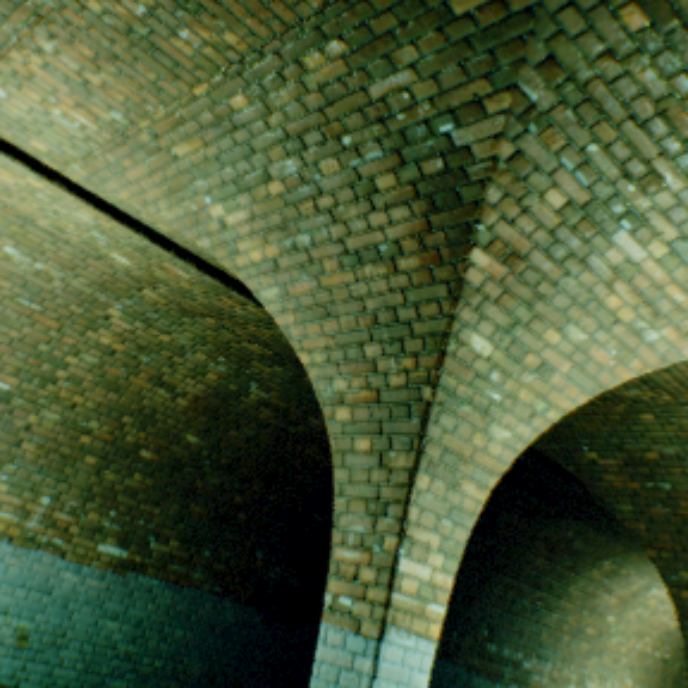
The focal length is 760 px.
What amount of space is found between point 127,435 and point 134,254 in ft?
9.06

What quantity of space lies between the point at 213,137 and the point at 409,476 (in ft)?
7.59

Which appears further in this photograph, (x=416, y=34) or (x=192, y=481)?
(x=192, y=481)

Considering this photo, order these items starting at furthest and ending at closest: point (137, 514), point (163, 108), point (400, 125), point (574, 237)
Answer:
point (137, 514)
point (163, 108)
point (574, 237)
point (400, 125)

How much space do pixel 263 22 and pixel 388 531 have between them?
279 centimetres

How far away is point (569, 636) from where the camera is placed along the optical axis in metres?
14.5

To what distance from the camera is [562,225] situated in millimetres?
4068

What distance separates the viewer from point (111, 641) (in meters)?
8.32

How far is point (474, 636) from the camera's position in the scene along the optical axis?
12.7m

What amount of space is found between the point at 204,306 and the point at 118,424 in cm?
203

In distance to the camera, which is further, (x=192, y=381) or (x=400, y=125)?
(x=192, y=381)

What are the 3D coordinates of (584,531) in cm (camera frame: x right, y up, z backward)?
(374, -294, -1252)

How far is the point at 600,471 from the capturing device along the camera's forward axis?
8.18 m

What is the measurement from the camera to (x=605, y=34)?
325 centimetres

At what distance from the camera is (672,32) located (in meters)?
3.23

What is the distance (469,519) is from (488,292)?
142 cm

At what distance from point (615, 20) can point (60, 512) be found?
23.2 ft

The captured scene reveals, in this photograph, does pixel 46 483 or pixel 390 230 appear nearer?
pixel 390 230

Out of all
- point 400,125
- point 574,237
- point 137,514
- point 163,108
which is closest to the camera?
point 400,125

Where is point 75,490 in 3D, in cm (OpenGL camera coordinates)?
(-292, -157, -809)

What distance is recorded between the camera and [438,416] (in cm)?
439

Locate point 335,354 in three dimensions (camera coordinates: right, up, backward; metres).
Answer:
(-0.07, -0.06, -4.82)

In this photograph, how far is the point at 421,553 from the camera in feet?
14.5
